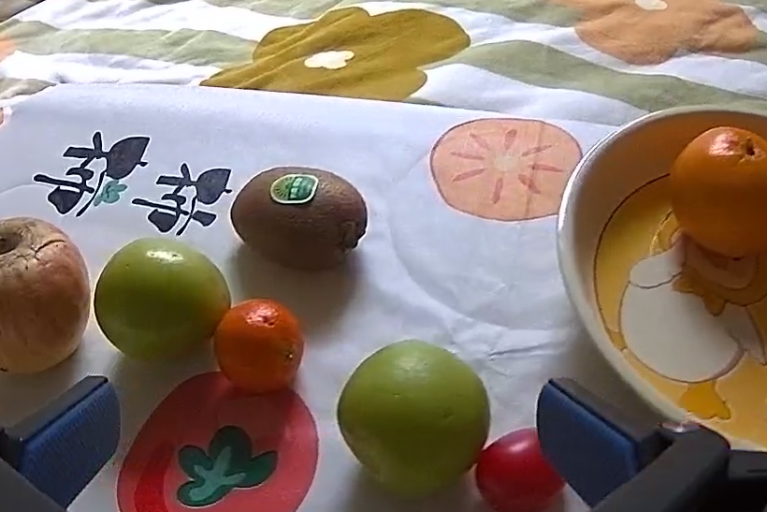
If this photo were turned upside down, would the cherry tomato at (520, 471) show up to the right or left of the kiwi?
(A) left (B) right
A
Suppose a camera move to centre the cherry tomato at (520, 471) is too small. Which side of centre will the cherry tomato at (520, 471) still be on, left or right?
(A) right (B) left
A
